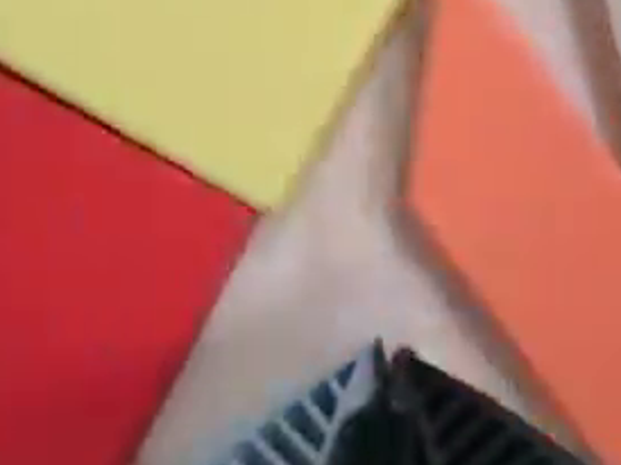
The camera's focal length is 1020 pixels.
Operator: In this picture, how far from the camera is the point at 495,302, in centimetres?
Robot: Roughly 13.1 centimetres from the viewpoint.
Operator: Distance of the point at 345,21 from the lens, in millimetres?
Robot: 134 millimetres from the camera.
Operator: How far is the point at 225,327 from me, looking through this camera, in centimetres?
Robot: That's 14.1 centimetres.
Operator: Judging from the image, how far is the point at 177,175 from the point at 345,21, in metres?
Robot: It comes to 0.030 metres.
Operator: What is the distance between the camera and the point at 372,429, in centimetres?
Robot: About 11.7 centimetres.
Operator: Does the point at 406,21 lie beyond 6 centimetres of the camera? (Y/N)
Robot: Y
